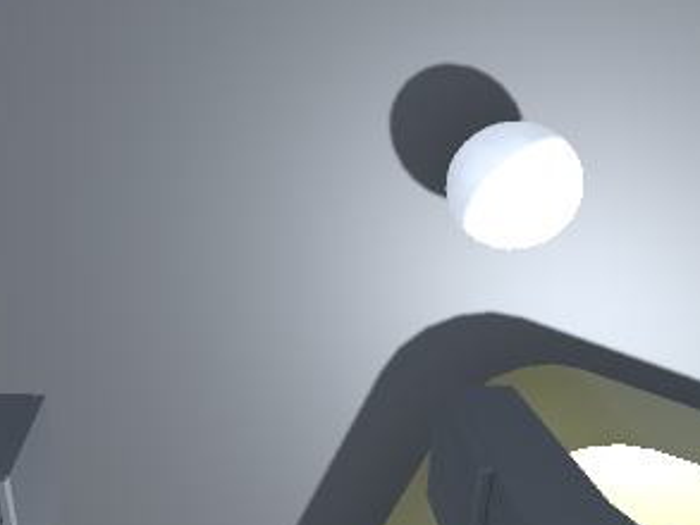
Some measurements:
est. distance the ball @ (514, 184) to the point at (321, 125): 0.091 m
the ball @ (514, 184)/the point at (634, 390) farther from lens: The point at (634, 390)
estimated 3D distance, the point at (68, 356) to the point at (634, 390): 0.314 m
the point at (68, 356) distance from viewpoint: 0.353 m
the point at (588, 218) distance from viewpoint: 0.373 m
